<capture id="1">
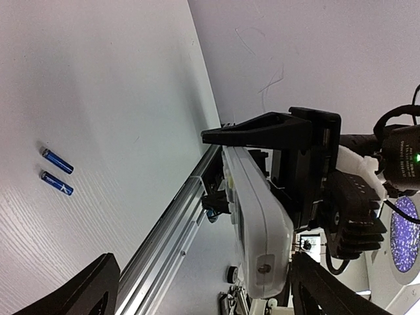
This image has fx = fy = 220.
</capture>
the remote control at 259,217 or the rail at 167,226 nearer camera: The remote control
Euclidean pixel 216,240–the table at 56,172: 0.501 m
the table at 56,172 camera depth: 0.221 m
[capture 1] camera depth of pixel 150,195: 0.380 m
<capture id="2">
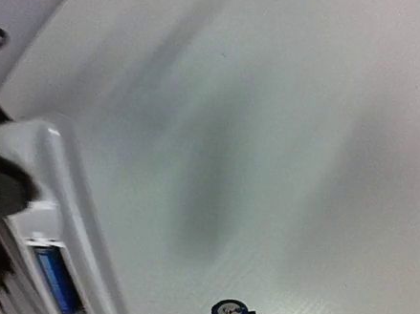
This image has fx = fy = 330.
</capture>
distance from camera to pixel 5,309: 0.358 m
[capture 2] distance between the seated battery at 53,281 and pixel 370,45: 0.332 m
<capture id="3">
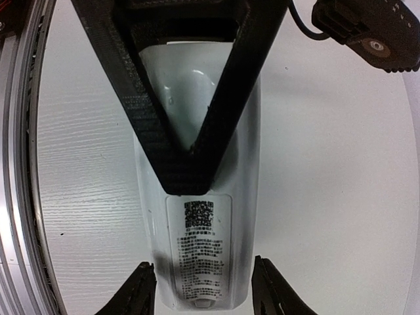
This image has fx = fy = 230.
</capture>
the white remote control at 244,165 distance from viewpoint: 0.081 m
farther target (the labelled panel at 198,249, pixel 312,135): Pixel 312,135
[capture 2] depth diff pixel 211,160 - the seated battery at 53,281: 0.170 m
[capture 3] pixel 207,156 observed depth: 0.069 m
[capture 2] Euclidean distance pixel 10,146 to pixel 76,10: 0.431 m
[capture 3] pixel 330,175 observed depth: 0.293 m
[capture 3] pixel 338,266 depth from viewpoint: 0.289 m
